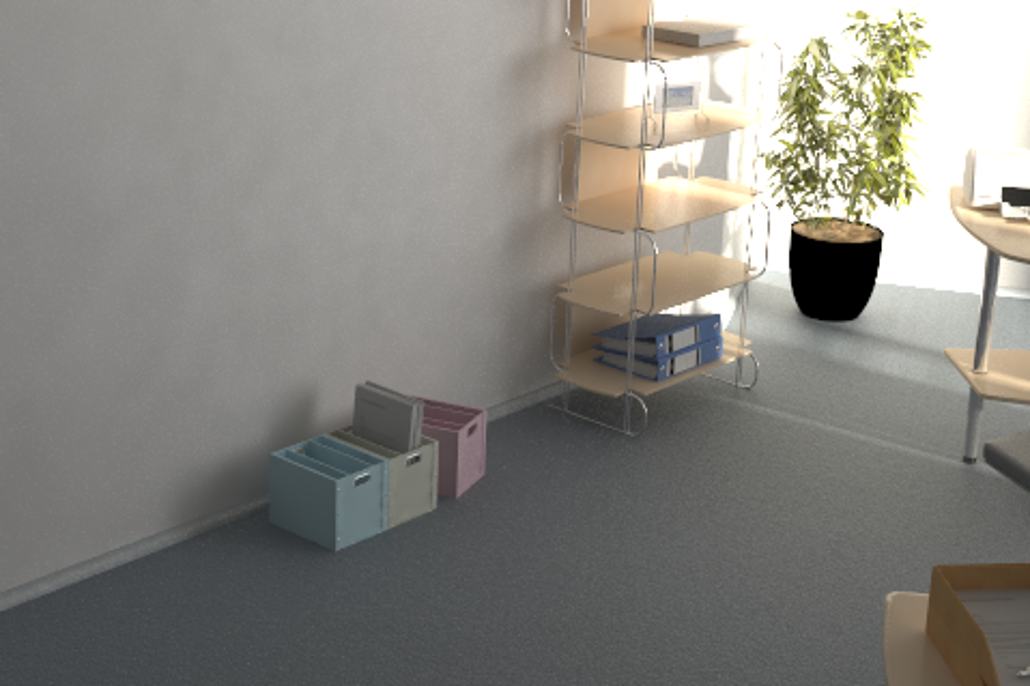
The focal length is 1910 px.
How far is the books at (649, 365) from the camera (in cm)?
588.1
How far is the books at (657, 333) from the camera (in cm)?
587.1
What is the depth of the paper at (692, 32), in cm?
568.1
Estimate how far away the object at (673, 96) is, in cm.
565.1
